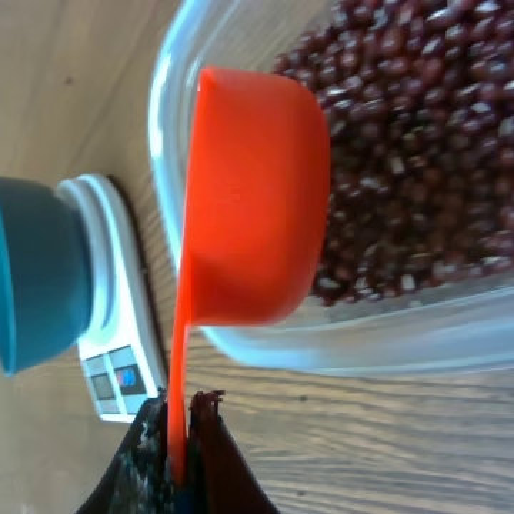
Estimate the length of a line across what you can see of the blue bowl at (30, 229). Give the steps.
Actual size ≈ 13.8 cm
Edge pixels: (25, 181), (47, 359)
Apparent size = √((47 - 25)² + (359 - 181)²) = 179 px
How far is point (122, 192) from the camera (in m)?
0.398
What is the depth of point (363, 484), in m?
0.198
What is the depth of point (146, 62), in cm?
33.7
